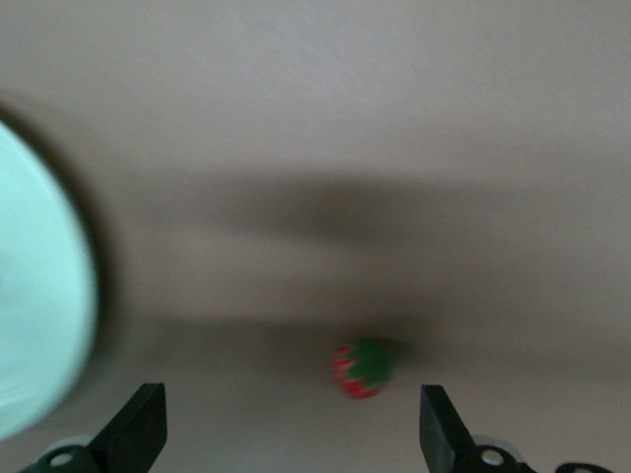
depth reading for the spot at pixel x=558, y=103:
0.21 m
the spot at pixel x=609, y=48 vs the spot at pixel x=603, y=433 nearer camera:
the spot at pixel x=609, y=48
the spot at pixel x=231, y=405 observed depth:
0.25 m
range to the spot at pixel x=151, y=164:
0.22 m
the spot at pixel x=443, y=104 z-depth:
0.21 m
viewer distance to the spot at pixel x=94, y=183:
0.22 m
